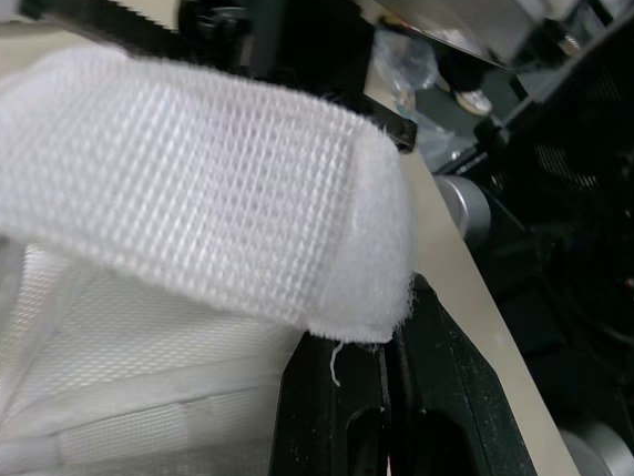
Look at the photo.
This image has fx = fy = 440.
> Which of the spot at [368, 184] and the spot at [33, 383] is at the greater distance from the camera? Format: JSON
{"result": "spot at [33, 383]"}
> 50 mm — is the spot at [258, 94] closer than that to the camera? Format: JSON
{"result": false}
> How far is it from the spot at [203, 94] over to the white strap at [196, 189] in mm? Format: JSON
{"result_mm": 14}
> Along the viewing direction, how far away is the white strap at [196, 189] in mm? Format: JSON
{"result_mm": 57}
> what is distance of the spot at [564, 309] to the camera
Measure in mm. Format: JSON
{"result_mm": 337}
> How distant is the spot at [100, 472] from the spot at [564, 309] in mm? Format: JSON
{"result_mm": 348}
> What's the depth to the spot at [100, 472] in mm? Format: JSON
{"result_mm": 84}
